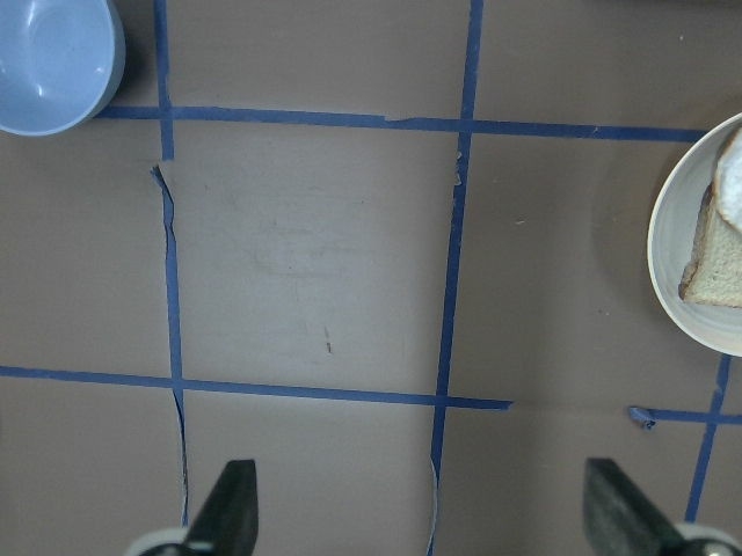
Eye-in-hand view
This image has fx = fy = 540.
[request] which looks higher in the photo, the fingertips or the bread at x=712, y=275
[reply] the bread at x=712, y=275
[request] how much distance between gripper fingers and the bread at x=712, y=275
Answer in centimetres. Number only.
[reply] 36.9
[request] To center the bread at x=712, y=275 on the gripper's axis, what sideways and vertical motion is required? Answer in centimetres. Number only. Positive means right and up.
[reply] 25.1, 3.2
